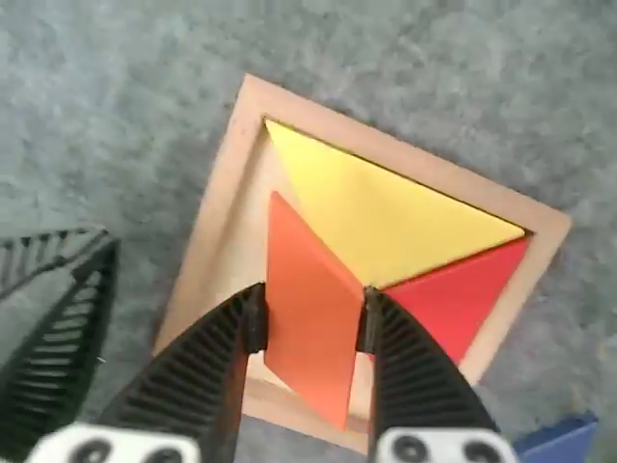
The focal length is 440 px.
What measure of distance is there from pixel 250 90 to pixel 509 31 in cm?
8.7

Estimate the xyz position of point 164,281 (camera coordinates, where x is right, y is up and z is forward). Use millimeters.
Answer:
(-55, -22, 174)

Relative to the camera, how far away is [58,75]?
0.515 ft

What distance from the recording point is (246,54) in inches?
6.09

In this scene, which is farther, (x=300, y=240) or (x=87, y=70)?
(x=87, y=70)

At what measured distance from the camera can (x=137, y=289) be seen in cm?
17.6

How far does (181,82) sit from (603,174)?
0.502 ft

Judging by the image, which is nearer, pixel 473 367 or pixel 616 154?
pixel 616 154

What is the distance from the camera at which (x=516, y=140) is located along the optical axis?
0.502 feet

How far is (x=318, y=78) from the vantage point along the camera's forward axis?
0.510 feet

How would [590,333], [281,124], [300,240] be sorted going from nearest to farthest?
1. [300,240]
2. [281,124]
3. [590,333]

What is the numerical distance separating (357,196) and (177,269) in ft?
0.249

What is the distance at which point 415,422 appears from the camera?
3.14 inches

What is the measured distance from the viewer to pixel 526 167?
0.509 ft

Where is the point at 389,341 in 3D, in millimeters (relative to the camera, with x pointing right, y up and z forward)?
(20, -27, 101)

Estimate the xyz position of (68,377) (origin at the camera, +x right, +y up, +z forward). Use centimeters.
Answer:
(-5.8, -3.8, 10.9)

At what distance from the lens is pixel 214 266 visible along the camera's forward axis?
0.560ft

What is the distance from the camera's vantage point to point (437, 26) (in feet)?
0.476

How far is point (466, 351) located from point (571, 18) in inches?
4.82

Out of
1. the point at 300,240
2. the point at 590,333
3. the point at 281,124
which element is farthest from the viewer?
the point at 590,333

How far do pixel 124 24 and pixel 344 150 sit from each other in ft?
0.289
